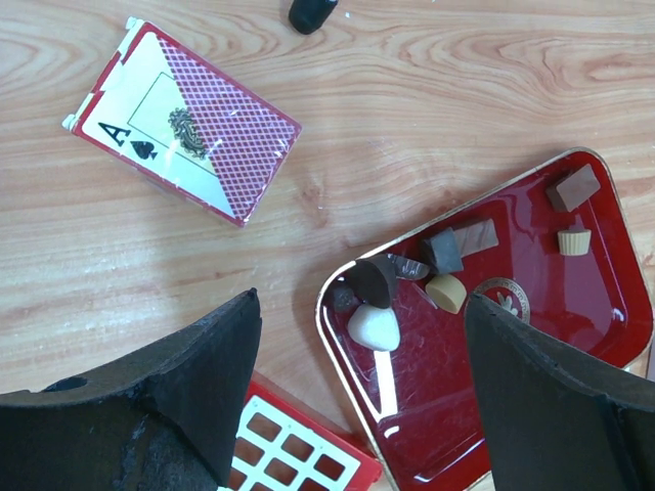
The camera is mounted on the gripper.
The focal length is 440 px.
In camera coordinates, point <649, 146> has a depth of 0.339m.
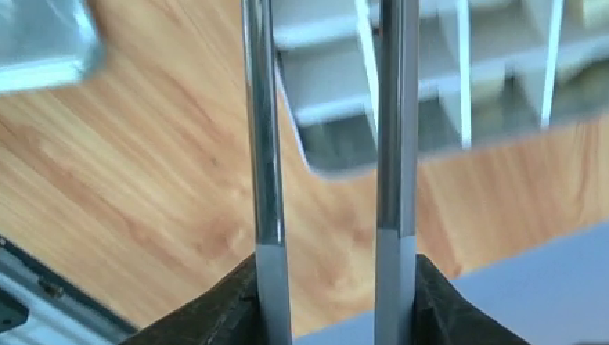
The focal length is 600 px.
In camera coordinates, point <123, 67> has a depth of 0.332m.
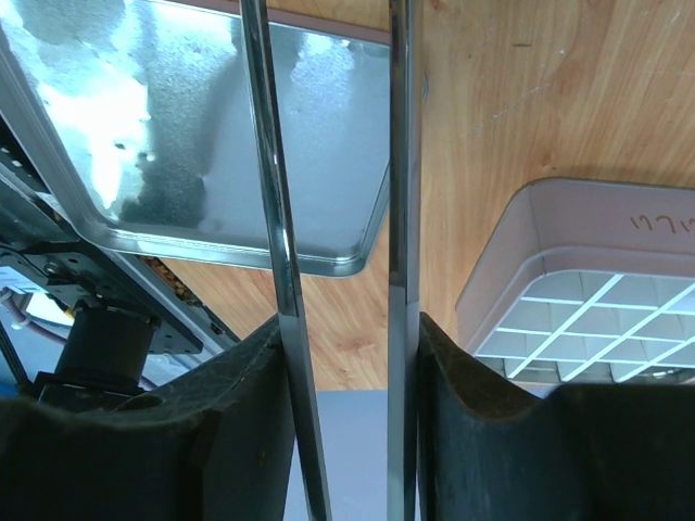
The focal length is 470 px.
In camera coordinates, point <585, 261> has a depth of 0.219m.
